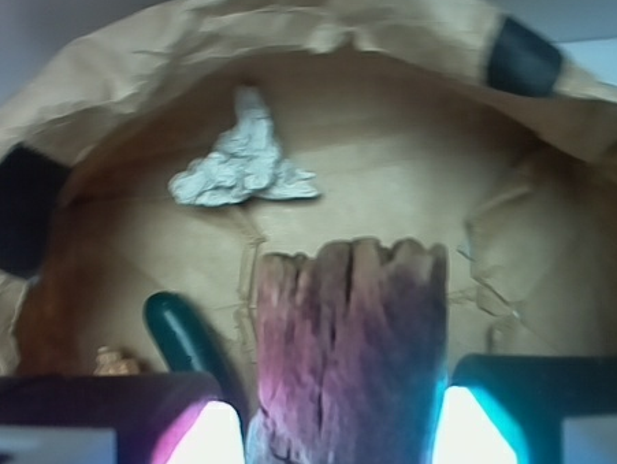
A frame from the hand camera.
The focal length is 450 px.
camera proximity the spot at pixel column 8, row 117 vs the spot at pixel column 242, row 364: spot at pixel column 8, row 117
viewer distance to the spot at pixel column 132, row 308 (cm): 19.4
the spot at pixel column 478, row 125 camera distance (cm): 19.1
